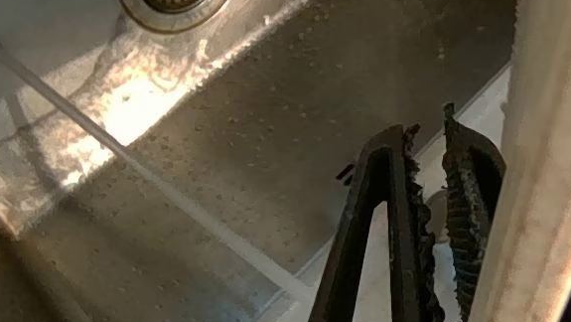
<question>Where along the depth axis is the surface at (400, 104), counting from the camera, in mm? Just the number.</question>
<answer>544</answer>
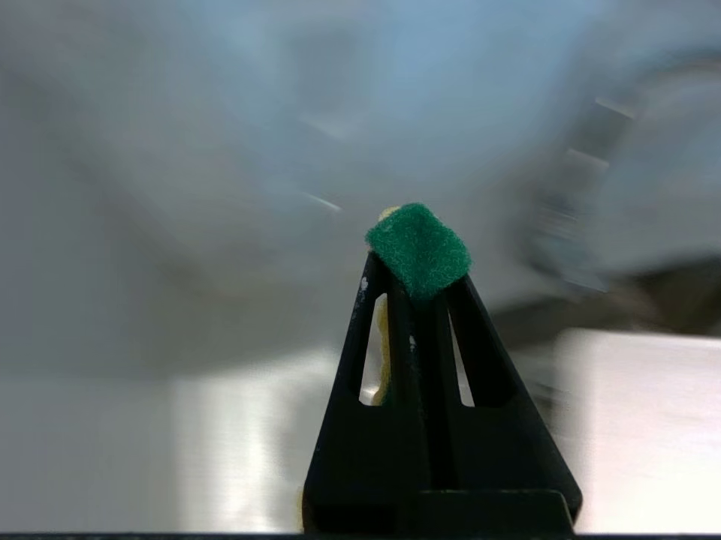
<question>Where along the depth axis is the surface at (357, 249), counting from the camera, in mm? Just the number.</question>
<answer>622</answer>
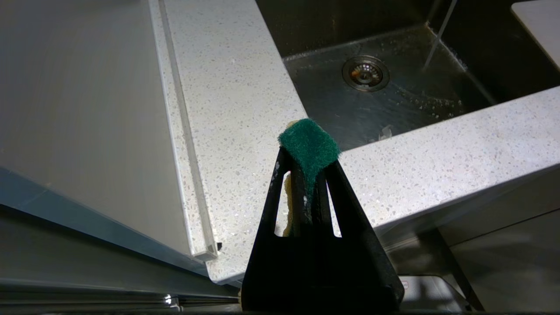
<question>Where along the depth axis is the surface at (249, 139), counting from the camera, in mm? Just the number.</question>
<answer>366</answer>
